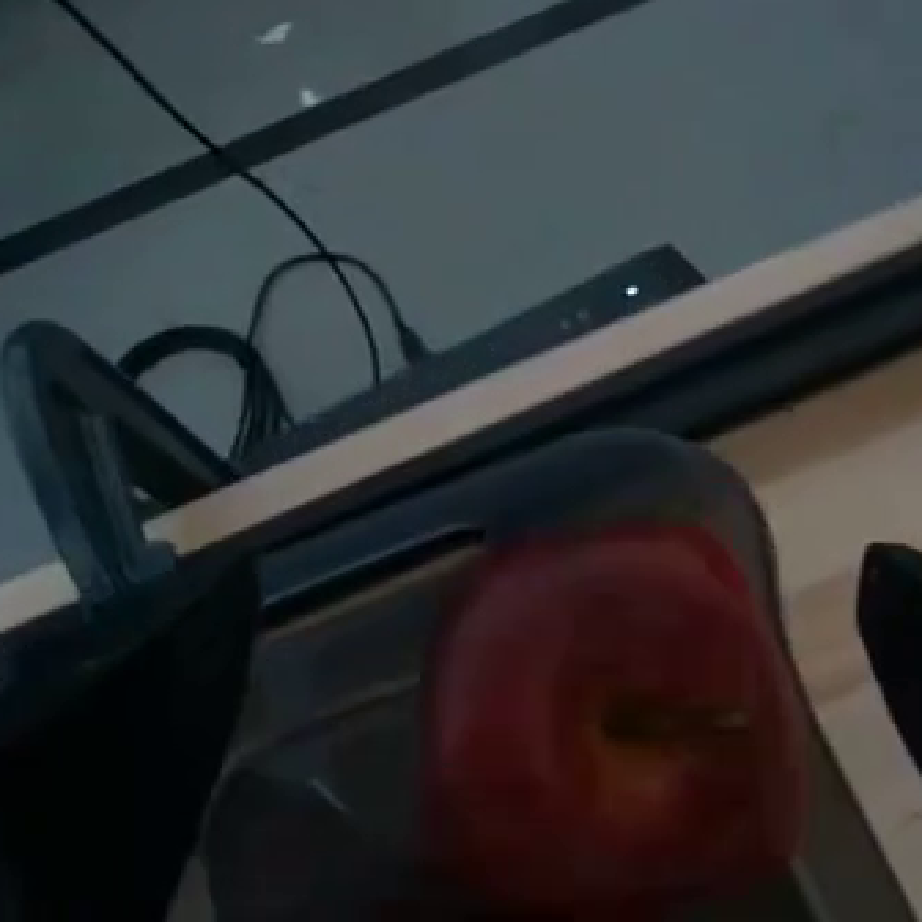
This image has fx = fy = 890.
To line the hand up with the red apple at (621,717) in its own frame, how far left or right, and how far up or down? Move the gripper 0.8 cm right and 2.3 cm down.
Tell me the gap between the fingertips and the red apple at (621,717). My estimate: 2.5 cm.
